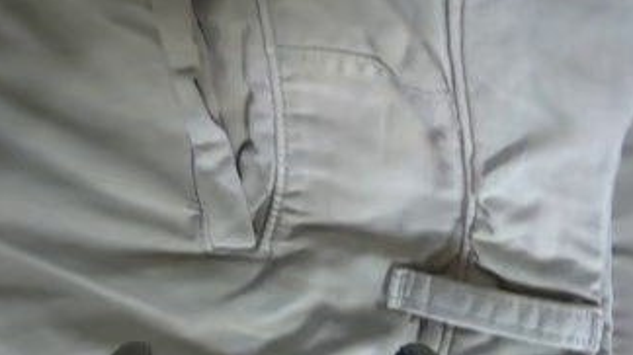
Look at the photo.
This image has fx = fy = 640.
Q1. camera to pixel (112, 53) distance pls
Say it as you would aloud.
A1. twenty-three centimetres

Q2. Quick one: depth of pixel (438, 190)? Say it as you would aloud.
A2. twenty-two centimetres

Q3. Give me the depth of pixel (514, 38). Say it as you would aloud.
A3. twenty-one centimetres

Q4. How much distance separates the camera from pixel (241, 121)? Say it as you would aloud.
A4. twenty-three centimetres

